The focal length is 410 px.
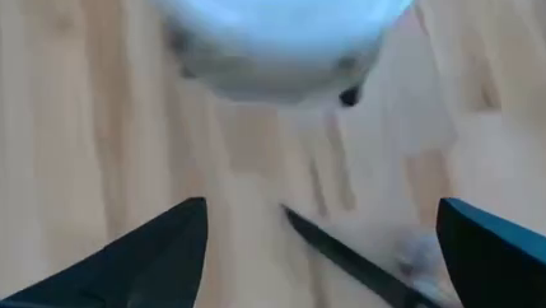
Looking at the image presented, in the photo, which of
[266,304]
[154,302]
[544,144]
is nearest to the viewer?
[154,302]

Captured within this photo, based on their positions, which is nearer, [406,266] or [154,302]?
[154,302]

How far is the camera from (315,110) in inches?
12.15

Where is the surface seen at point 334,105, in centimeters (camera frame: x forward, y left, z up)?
(31.0, -4.6, 3.7)

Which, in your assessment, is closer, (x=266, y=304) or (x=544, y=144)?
(x=266, y=304)

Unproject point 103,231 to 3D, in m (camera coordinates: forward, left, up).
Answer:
(0.290, 0.117, -0.053)

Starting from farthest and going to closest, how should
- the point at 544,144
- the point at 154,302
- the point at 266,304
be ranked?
the point at 544,144, the point at 266,304, the point at 154,302

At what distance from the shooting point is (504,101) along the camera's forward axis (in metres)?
0.316

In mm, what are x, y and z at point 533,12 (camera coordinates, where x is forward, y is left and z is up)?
(328, -215, 117)

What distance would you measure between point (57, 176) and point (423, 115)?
0.271 metres

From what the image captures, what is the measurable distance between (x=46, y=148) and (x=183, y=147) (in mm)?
97

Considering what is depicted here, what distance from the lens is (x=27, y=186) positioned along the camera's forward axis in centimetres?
29.2

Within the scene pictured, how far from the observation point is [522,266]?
72 mm

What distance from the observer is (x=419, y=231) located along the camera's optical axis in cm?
29.9

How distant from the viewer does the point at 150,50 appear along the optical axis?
1.018ft

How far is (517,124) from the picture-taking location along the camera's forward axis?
12.36 inches

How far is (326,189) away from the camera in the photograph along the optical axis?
301 millimetres

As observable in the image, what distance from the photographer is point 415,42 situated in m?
0.320

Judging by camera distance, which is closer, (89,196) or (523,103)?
(89,196)

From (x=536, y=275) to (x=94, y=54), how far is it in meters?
0.313

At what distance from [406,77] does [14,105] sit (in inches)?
11.50

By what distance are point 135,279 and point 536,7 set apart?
1.254ft

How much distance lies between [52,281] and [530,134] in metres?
0.344
